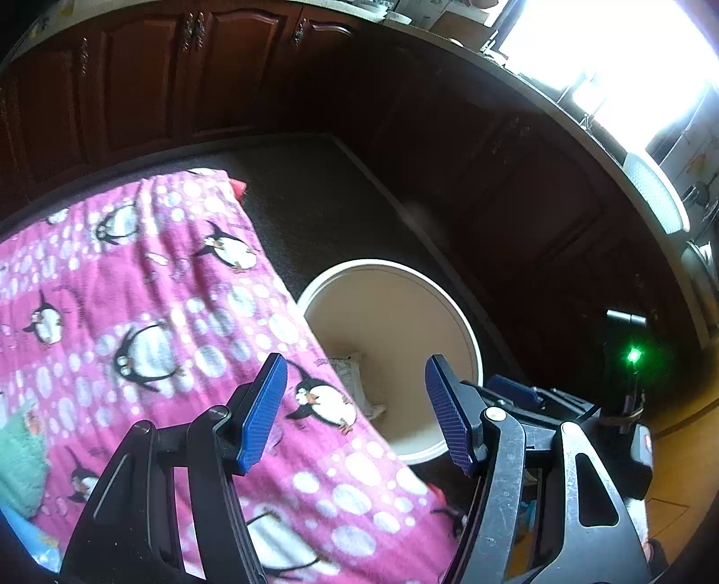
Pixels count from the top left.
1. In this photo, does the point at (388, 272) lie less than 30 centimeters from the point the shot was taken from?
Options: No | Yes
No
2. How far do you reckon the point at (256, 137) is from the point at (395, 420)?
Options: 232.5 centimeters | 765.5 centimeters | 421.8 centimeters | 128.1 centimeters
128.1 centimeters
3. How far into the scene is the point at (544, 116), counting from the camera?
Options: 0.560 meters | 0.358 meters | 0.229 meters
0.560 meters
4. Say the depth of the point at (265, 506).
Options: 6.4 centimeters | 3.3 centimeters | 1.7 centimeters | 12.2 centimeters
12.2 centimeters
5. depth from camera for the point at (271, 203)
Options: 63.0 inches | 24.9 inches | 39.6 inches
39.6 inches
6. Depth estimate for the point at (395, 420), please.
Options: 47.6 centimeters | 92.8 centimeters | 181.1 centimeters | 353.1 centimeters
47.6 centimeters
